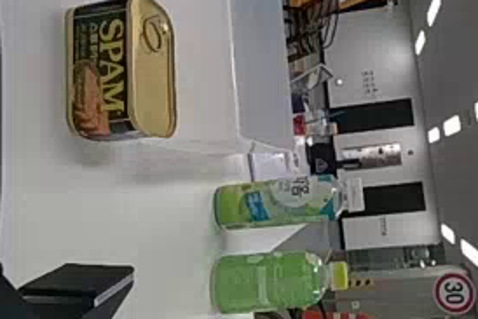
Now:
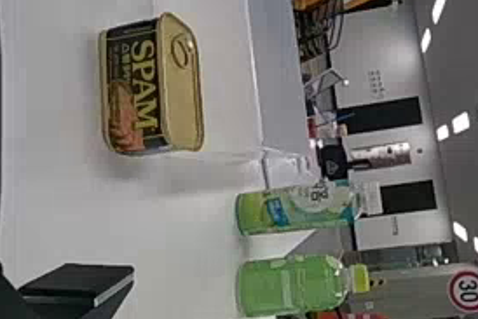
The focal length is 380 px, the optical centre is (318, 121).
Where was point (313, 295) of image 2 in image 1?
[290, 292]
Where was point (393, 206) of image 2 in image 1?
[382, 207]
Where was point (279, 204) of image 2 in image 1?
[259, 198]
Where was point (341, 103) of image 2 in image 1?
[333, 102]
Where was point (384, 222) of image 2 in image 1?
[373, 222]
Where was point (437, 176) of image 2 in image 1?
[426, 178]
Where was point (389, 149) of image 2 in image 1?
[380, 149]
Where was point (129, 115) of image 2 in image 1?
[95, 98]
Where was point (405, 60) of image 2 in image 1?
[399, 61]
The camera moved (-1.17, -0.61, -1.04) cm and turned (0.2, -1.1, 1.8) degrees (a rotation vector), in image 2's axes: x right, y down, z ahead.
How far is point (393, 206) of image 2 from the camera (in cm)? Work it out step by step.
In image 1: (382, 207)
Lens distortion: small
With the camera's turn undone = (382, 207) rotated by (-0.2, 1.1, -1.8) degrees = (392, 207)
Shift in x = 392 - 393 = -1 px, too small to triangulate
Estimated depth ≈ 741.3 cm
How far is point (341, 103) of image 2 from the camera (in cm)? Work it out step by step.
In image 1: (333, 102)
Lens distortion: small
With the camera's turn undone = (333, 102) rotated by (-0.2, 1.1, -1.8) degrees = (340, 103)
Shift in x = 340 - 341 = -1 px, too small to triangulate
Estimated depth ≈ 747.5 cm
